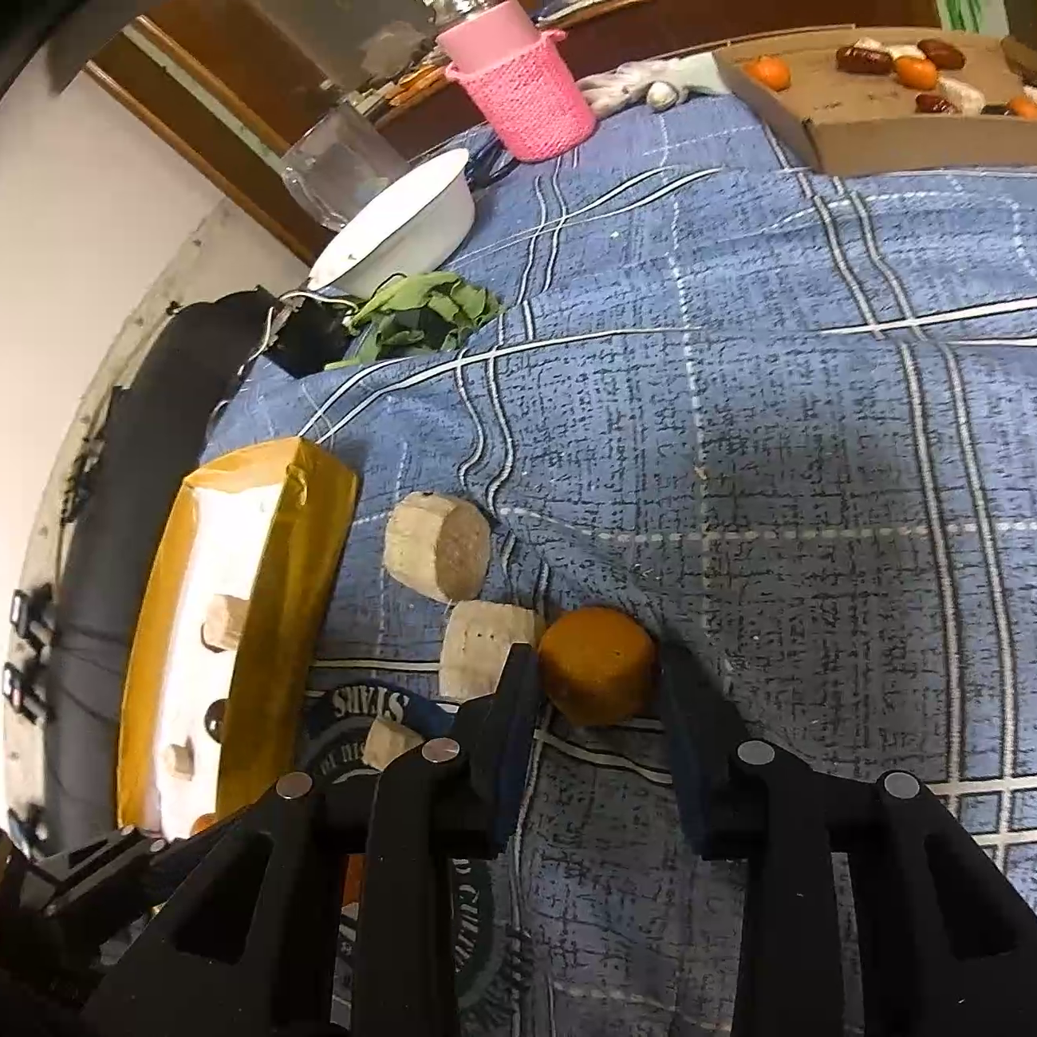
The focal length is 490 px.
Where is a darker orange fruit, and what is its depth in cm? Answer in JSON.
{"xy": [597, 675], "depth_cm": 11.5}
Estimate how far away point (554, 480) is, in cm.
16.6
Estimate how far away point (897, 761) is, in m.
0.095
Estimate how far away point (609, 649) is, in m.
0.117
